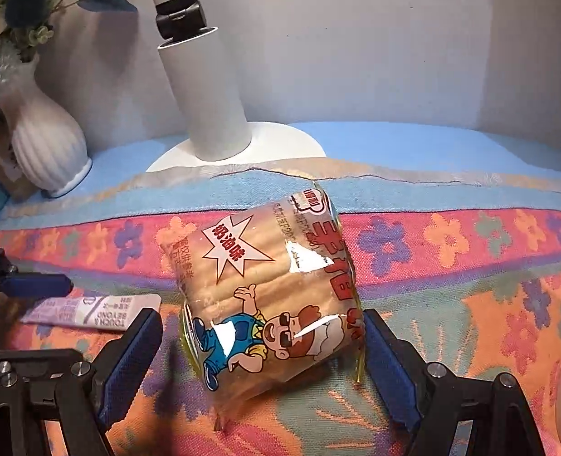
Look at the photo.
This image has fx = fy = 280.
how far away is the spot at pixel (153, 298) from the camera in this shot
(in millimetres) Approximately 140 millimetres.
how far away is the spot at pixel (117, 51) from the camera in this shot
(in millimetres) Approximately 215 millimetres.
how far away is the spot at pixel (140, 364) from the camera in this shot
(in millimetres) Approximately 83 millimetres.
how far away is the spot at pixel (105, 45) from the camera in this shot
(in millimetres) Approximately 208 millimetres.
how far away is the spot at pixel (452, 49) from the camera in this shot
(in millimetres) Approximately 180 millimetres.
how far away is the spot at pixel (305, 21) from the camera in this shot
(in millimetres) Approximately 189 millimetres.
